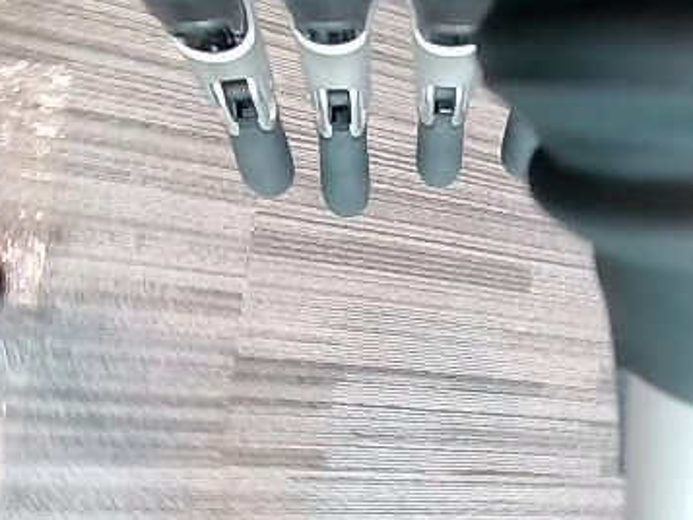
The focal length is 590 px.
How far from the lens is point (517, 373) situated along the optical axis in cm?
62.2

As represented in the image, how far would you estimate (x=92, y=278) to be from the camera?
1.685 ft

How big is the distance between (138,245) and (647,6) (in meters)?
0.520

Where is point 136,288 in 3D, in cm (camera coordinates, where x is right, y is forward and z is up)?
(-17.8, 52.4, -2.5)

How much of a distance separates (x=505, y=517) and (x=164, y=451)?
35.4 cm

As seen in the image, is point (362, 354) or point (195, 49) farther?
point (362, 354)

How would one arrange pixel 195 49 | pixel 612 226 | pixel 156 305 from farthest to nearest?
pixel 156 305 > pixel 195 49 > pixel 612 226

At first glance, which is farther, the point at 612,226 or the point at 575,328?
the point at 575,328

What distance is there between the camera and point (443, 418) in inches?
23.44

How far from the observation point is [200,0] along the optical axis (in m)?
0.098

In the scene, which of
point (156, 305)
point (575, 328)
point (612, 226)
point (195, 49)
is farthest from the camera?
point (575, 328)

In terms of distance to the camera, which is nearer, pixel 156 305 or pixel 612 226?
pixel 612 226

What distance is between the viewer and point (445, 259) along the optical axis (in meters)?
0.614

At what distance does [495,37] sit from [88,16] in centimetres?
56.7

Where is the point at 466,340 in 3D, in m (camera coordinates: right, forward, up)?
(0.129, 0.610, -0.085)

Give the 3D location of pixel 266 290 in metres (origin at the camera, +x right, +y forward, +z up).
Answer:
(-0.073, 0.557, -0.029)

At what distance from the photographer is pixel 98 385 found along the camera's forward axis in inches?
20.13

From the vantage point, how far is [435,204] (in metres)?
0.618

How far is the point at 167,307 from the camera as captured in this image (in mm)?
531

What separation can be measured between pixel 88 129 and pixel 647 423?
1.753 ft

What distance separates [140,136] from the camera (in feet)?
1.764

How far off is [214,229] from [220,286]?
51 millimetres

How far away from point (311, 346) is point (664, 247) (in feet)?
1.689
